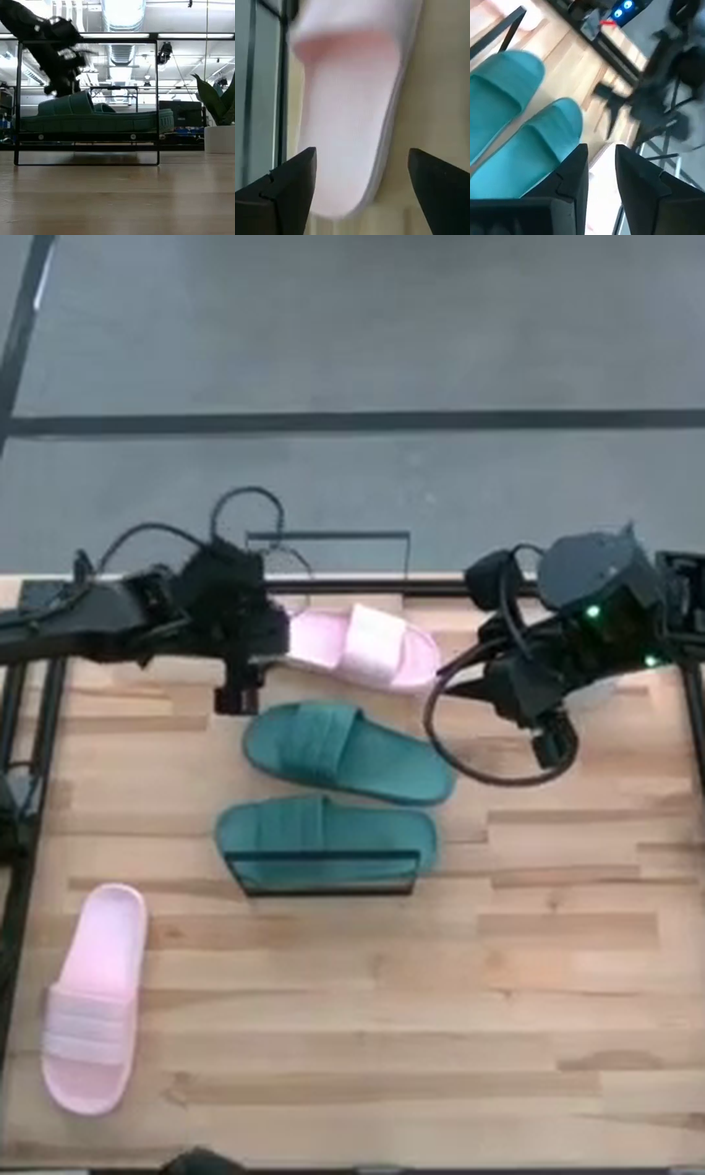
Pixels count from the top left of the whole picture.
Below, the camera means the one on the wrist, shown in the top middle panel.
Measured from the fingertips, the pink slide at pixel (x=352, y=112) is 11.3 cm away.
